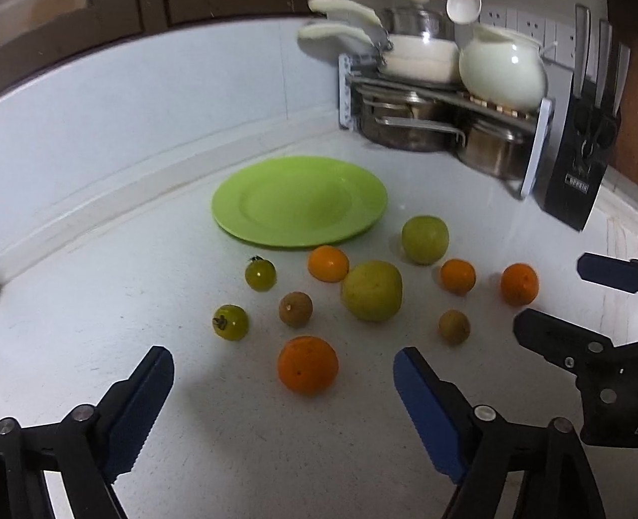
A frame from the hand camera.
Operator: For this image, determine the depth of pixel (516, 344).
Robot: 22.6 cm
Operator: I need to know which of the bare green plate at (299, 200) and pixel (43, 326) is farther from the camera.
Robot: the bare green plate at (299, 200)
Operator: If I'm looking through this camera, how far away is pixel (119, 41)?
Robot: 30.7 cm
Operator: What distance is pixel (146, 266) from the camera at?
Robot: 30.5 cm
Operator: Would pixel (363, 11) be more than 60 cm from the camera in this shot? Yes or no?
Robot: no
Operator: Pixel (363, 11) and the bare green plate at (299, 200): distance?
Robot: 36.8 cm
